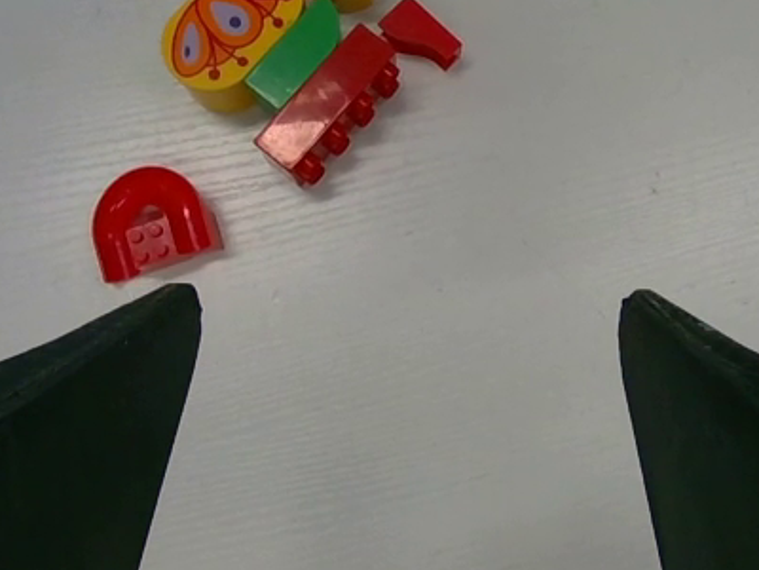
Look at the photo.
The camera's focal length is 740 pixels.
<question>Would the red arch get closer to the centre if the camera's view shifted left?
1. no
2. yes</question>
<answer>2.</answer>
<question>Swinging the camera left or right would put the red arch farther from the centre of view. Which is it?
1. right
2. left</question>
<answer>1.</answer>
